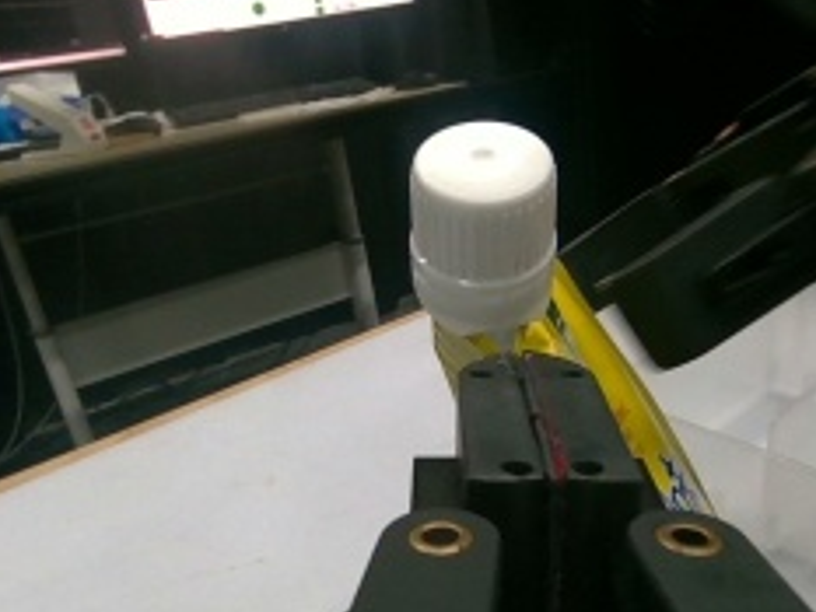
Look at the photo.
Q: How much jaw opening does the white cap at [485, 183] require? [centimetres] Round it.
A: 2 centimetres
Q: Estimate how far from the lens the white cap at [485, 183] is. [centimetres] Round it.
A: 11 centimetres
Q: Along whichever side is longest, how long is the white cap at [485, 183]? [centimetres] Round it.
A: 3 centimetres
